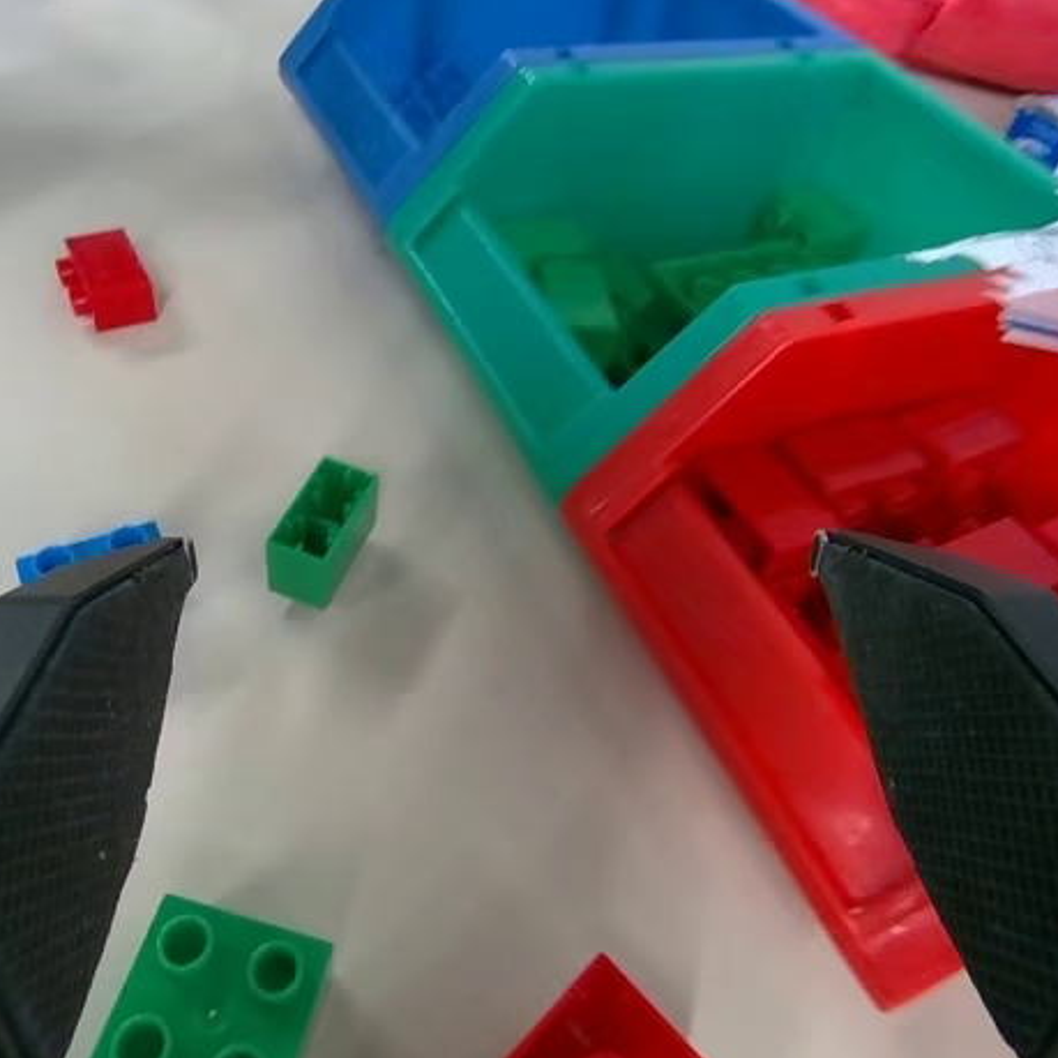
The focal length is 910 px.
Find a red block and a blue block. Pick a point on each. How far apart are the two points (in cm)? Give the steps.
Red block: pixel (102, 277), depth: about 27.7 cm
Blue block: pixel (411, 47), depth: about 35.2 cm
Gap across the image: about 14.1 cm
Depth gap = 35.2 - 27.7 = 7.5 cm
Total distance = sqrt(gap across the image^2 + depth gap^2) = sqrt(14.1^2 + 7.5^2) = 16.0 cm
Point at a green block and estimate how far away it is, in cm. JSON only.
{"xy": [227, 987], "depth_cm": 14.7}
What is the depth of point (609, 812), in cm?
20.3
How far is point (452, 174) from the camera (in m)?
0.266
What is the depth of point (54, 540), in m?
0.231
